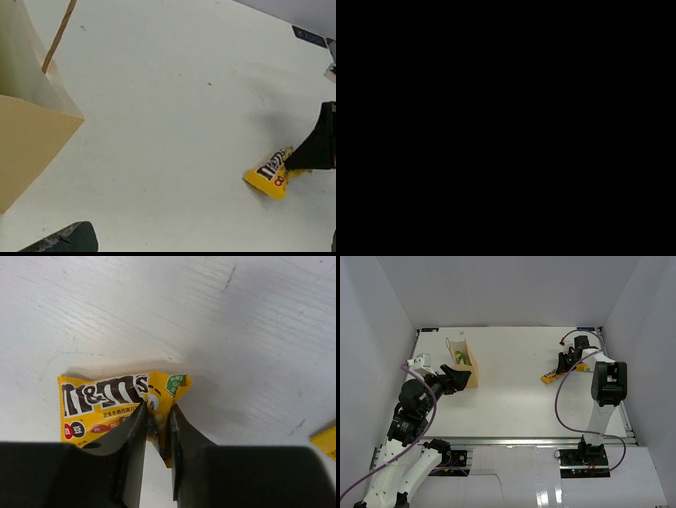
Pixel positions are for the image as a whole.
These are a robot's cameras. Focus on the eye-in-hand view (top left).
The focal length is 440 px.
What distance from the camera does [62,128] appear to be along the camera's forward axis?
305 millimetres

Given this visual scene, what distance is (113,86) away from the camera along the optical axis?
59.9 centimetres

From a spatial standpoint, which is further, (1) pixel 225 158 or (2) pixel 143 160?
(1) pixel 225 158

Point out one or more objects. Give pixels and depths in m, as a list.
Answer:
- bag (268,176): 0.633 m

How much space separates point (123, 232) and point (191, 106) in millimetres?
236

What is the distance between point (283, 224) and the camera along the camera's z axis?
0.63 meters

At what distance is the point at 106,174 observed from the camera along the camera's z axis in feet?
1.72

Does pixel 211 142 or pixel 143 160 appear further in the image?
pixel 211 142

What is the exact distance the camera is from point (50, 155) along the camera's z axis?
336 mm

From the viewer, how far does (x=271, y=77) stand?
0.80 m

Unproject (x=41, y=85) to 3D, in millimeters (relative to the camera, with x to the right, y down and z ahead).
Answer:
(-86, -27, 319)

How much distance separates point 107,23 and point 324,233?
0.46 meters

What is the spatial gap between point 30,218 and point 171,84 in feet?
0.96

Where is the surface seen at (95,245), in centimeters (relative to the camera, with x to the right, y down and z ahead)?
(-2.5, 4.1, 15.0)

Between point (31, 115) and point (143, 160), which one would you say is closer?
point (31, 115)

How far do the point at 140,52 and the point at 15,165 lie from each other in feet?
1.14

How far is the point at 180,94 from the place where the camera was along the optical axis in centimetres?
65.6

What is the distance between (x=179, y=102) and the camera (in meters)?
0.65
